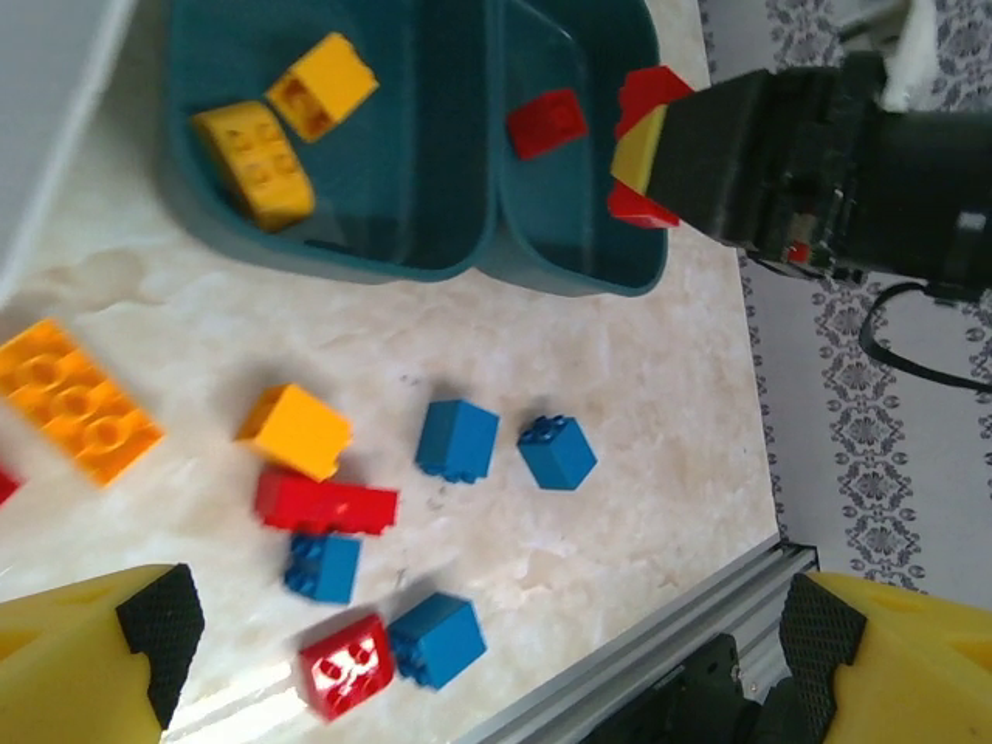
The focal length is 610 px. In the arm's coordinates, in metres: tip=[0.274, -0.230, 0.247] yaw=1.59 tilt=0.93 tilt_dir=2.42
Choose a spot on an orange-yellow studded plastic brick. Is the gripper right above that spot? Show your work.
Orange-yellow studded plastic brick: at (53, 383)
Going straight down, the gripper lands at: (131, 523)
Offset right in the image: about -0.037 m
Offset up in the image: about 0.055 m
Image right, in the arm's axes = (cos(yaw), sin(yaw)) = (cos(1.59), sin(1.59)) = (-0.019, 1.000)
Image up, in the arm's axes = (-sin(yaw), cos(yaw)) = (-1.000, -0.019)
Move = offset right * image right + offset up * image up = -0.037 * (-0.019, 1.000) + 0.055 * (-1.000, -0.019) = (-0.054, -0.038) m
Goal = tip + move = (0.274, -0.230) + (-0.054, -0.038) = (0.220, -0.268) m
Length of the move = sqrt((-0.054)^2 + (-0.038)^2) = 0.066 m
Lined up (within 0.02 m)? 0.066 >= 0.02, so no
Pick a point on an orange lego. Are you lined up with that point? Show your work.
Orange lego: at (290, 427)
Going straight down, the gripper lands at: (131, 523)
Offset right in the image: about 0.055 m
Offset up in the image: about 0.044 m
Image right, in the arm's axes = (cos(yaw), sin(yaw)) = (cos(1.59), sin(1.59)) = (-0.019, 1.000)
Image up, in the arm's axes = (-sin(yaw), cos(yaw)) = (-1.000, -0.019)
Move = offset right * image right + offset up * image up = 0.055 * (-0.019, 1.000) + 0.044 * (-1.000, -0.019) = (-0.045, 0.054) m
Goal = tip + move = (0.274, -0.230) + (-0.045, 0.054) = (0.229, -0.176) m
Length of the move = sqrt((-0.045)^2 + 0.054^2) = 0.070 m
Lined up (within 0.02 m)? 0.070 >= 0.02, so no
